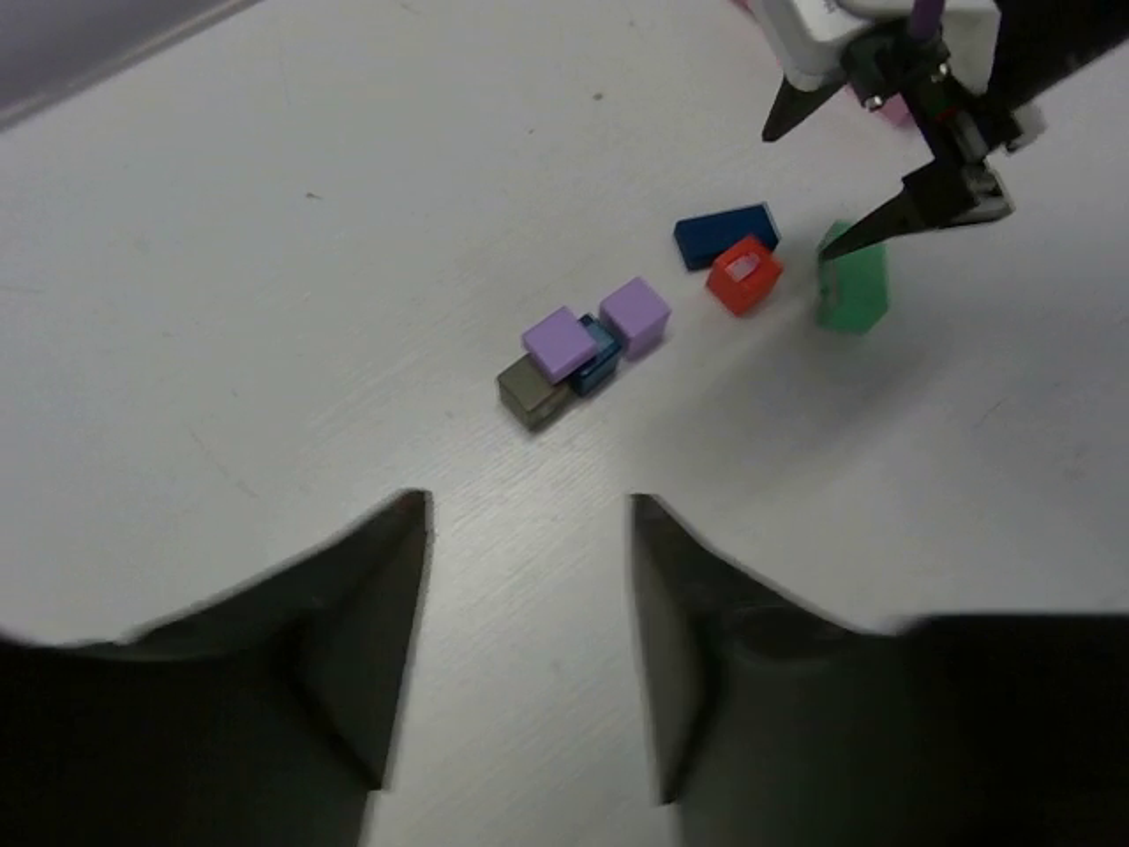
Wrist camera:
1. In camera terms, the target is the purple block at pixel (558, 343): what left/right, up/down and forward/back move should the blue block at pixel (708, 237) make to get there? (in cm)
Left: 9.4 centimetres, down: 7.3 centimetres, back: 5.9 centimetres.
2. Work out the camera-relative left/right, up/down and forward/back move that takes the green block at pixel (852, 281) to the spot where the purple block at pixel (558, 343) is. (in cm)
Left: 17.2 centimetres, down: 4.0 centimetres, back: 3.2 centimetres.
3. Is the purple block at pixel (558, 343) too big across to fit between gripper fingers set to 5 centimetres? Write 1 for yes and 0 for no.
0
